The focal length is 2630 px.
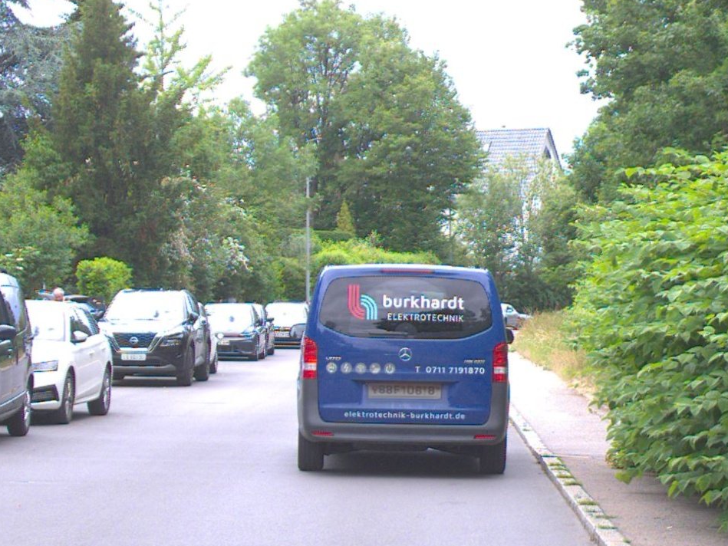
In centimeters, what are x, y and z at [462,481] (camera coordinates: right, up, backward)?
(85, -179, -2266)

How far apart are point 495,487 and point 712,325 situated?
625 centimetres

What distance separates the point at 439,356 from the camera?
22.2 meters

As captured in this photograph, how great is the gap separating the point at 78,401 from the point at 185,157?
39275mm

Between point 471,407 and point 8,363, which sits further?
point 8,363

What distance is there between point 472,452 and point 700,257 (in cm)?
579

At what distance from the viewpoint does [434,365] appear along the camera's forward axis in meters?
22.2

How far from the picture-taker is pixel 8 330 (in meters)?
26.3

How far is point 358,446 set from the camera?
22386 millimetres

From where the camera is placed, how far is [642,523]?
58.1 feet

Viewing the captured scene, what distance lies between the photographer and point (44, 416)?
93.5 feet

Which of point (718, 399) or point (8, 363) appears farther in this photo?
point (8, 363)

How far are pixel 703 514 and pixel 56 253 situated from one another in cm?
3359

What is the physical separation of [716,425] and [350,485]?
19.1 ft

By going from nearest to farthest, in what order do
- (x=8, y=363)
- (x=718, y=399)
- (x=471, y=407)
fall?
(x=718, y=399)
(x=471, y=407)
(x=8, y=363)

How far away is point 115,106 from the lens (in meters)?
69.4

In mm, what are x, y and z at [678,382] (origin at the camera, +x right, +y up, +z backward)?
(2104, -725, -17535)

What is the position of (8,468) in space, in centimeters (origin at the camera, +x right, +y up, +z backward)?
(-316, -173, -2349)

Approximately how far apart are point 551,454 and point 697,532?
33.6 feet

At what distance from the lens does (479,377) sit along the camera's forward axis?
22.2 m

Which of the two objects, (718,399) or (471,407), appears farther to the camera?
(471,407)

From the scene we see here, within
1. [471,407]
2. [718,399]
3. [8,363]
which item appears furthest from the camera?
[8,363]

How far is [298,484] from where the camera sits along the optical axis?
22046 mm
